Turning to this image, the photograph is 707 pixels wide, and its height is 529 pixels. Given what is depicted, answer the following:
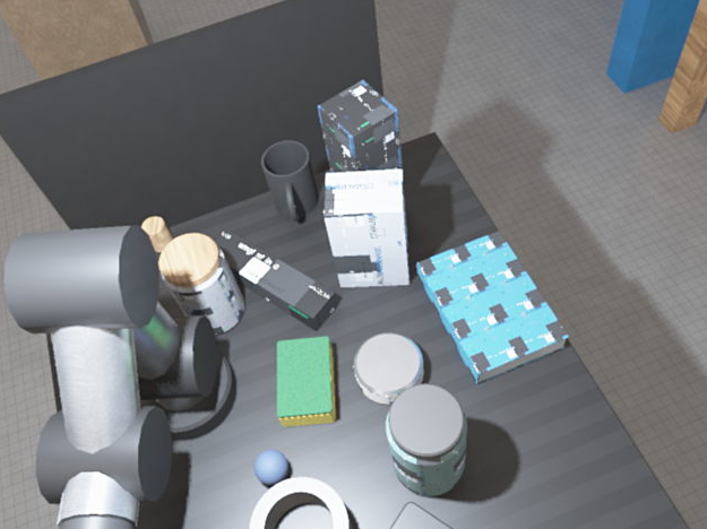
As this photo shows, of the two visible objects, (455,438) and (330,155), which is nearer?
(455,438)

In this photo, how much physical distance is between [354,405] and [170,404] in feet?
0.73

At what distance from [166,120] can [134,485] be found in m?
0.75

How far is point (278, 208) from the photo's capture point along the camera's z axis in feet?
3.42

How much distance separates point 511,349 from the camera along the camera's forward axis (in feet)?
2.80

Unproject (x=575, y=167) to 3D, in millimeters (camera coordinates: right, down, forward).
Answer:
(651, -284, 2066)

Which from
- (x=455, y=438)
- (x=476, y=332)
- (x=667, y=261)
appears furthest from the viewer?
(x=667, y=261)

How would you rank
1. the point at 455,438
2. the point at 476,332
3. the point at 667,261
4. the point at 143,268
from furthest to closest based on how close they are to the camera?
the point at 667,261, the point at 476,332, the point at 455,438, the point at 143,268

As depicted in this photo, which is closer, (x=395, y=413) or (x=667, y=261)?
(x=395, y=413)

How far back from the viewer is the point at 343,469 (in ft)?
2.71

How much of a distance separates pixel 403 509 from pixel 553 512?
0.542 feet

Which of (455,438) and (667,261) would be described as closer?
(455,438)

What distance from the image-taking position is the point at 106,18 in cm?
201.5

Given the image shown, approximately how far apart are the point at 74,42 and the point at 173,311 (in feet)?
4.57

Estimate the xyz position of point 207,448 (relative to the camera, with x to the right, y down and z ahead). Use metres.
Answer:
(-0.179, 0.225, 0.859)

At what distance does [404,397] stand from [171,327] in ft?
0.84

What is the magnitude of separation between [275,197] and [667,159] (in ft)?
4.81

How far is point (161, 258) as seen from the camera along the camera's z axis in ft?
2.82

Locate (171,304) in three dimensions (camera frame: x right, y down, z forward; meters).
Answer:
(-0.255, 0.056, 0.981)

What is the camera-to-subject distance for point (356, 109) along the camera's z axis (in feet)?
2.88

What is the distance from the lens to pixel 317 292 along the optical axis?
36.30 inches

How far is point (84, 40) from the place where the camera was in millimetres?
2040

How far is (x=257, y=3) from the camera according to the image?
8.767 feet
